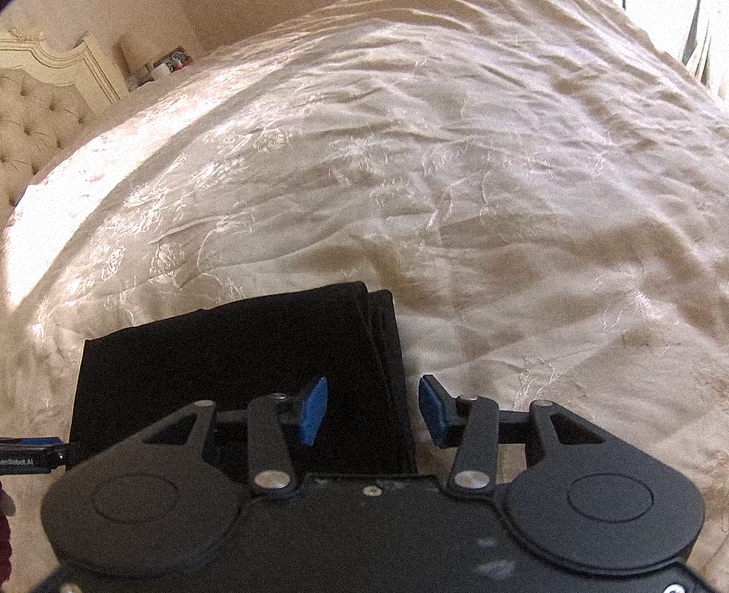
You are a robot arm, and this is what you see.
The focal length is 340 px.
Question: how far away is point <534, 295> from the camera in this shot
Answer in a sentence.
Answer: Point <534, 295> sits 19.0 centimeters from the camera.

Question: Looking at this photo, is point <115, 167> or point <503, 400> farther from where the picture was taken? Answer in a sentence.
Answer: When point <115, 167> and point <503, 400> are compared by camera distance, the farther is point <115, 167>.

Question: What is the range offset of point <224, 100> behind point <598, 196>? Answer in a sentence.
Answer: Seen from the camera, point <224, 100> lies further off than point <598, 196> by about 36.0 centimeters.

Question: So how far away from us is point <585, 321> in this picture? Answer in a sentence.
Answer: Along the camera's viewing axis, point <585, 321> is 17.0 centimeters out.

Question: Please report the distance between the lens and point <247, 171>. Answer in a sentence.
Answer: In this image, the depth of point <247, 171> is roughly 33.8 centimeters.

